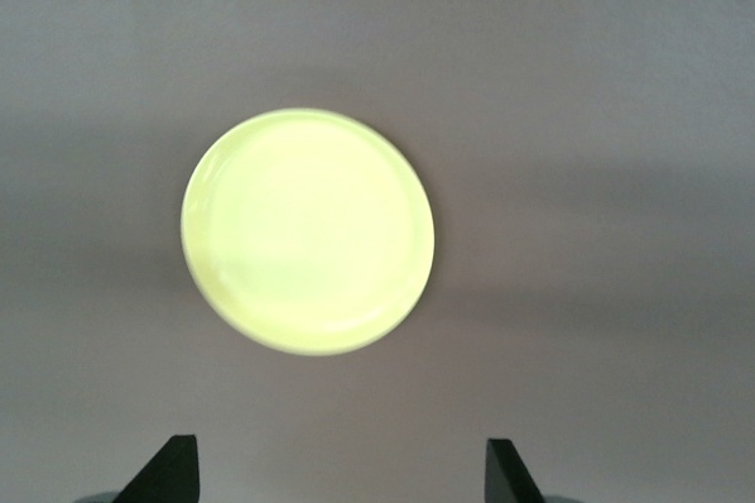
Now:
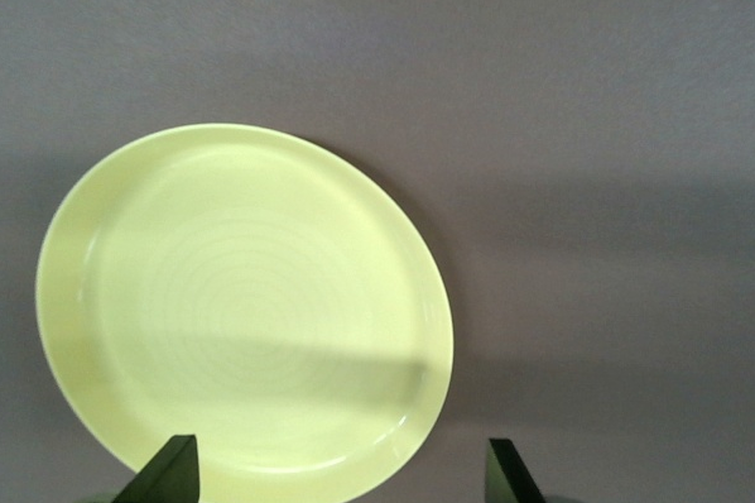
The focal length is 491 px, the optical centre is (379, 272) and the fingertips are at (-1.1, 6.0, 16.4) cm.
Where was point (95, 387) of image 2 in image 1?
[212, 277]
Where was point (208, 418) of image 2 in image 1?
[280, 299]
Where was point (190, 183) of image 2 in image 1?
[278, 147]
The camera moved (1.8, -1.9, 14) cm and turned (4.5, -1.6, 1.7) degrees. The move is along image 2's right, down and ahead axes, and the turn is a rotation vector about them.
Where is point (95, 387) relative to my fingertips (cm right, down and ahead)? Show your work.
In image 1: (212, 277)
Lens distortion: small
With the camera's turn undone = (212, 277) rotated by (-4.5, 1.6, -1.7) degrees = (227, 320)
Parallax in x = 227 - 95 = 132 px
Pixels from centre = 227 - 379 = -152 px
Depth = (focal length * move right - pixels from centre * move ahead) / parallax = (491 * 1.8 - (-152) * 14) / 132 = (883.8 - (-2128)) / 132 = 3011.8 / 132 = 22.8 cm
Right of the camera ~ -13.4 cm
Down from the camera ~ 5.4 cm
From the fingertips = (right, down, depth) - fingertips = (-13.4, 5.4, 22.8) - (-1.1, 6.0, 16.4) = (-12.3, -0.6, 6.4) cm
Would the fingertips close on that exact spot? no
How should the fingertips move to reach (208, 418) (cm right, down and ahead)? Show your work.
In image 1: (280, 299)
Lens distortion: small
With the camera's turn undone = (280, 299) rotated by (-4.5, 1.6, -1.7) degrees = (295, 340)
Parallax in x = 295 - 208 = 87 px
Pixels from centre = 295 - 379 = -84 px
Depth = (focal length * move right - pixels from centre * move ahead) / parallax = (491 * 1.8 - (-84) * 14) / 87 = (883.8 - (-1176)) / 87 = 2059.8 / 87 = 23.7 cm
Right of the camera = (x - centre x) * depth / focal length = (208 - 379) * 23.7 / 491 = -8.3 cm
Down from the camera = (y - centre y) * depth / focal length = (418 - 272) * 23.7 / 491 = 7.0 cm
From the fingertips = (right, down, depth) - fingertips = (-8.3, 7.0, 23.7) - (-1.1, 6.0, 16.4) = (-7.2, 1.0, 7.3) cm
Would the fingertips close on that exact spot? no
